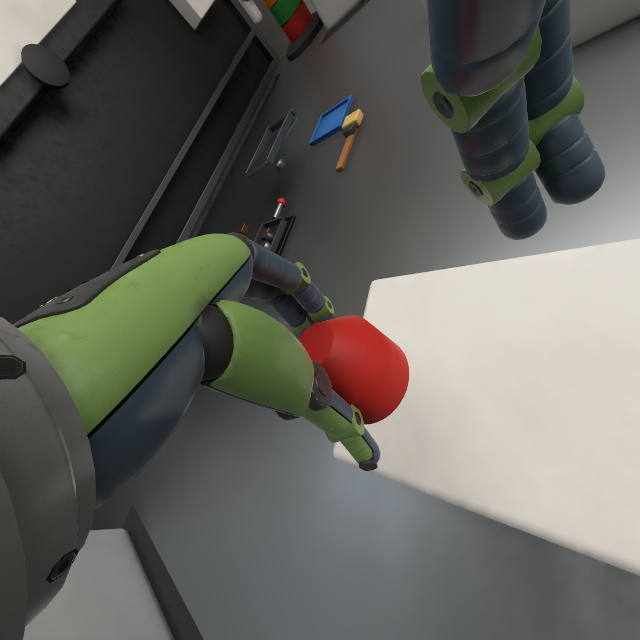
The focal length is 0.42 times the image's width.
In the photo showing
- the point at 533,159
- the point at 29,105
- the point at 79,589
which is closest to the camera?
the point at 533,159

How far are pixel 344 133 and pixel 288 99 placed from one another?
35.91 inches

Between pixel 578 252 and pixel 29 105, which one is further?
pixel 29 105

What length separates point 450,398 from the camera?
248 mm

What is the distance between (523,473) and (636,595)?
0.511 ft

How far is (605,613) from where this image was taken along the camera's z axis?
229 millimetres

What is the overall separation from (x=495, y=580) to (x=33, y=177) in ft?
6.219

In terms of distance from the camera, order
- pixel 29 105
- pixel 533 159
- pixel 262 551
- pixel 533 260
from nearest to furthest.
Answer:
pixel 533 159 → pixel 533 260 → pixel 262 551 → pixel 29 105

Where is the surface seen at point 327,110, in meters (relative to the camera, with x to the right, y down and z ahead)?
(0.028, -0.785, 1.063)

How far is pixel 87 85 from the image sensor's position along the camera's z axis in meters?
1.338

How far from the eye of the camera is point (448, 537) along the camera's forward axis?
31.2cm

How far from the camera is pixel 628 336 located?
0.630ft

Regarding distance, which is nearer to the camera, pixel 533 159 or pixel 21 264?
pixel 533 159

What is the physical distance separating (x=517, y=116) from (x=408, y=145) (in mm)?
708

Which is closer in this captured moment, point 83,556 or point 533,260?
point 533,260

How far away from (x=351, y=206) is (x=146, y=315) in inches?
27.75

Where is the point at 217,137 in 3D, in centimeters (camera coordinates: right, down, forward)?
(-64.8, -115.3, 179.3)

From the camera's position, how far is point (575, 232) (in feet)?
1.172

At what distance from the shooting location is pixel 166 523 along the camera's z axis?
0.648 m

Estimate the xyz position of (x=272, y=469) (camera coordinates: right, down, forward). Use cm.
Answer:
(-8.6, 27.0, 51.3)

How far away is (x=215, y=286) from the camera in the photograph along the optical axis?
86 mm

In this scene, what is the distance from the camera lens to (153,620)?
503mm

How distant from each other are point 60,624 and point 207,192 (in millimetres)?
1790
